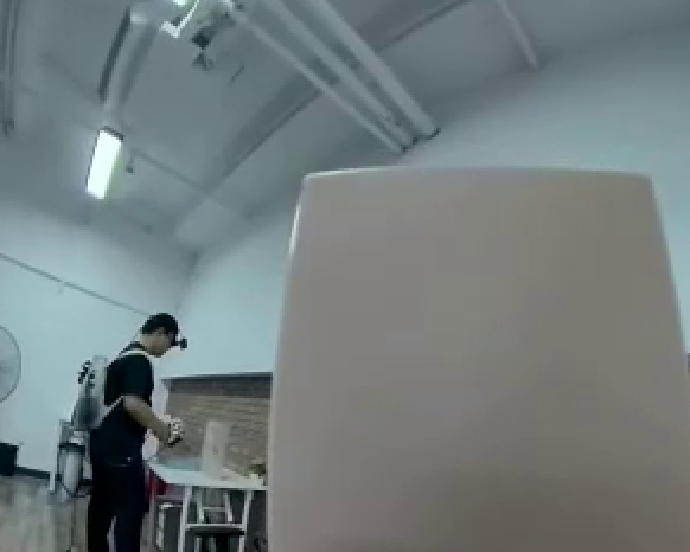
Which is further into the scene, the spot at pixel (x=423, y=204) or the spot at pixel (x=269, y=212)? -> spot at pixel (x=269, y=212)
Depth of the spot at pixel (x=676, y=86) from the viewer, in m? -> 1.071
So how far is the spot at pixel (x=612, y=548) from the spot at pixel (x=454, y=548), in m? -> 0.026
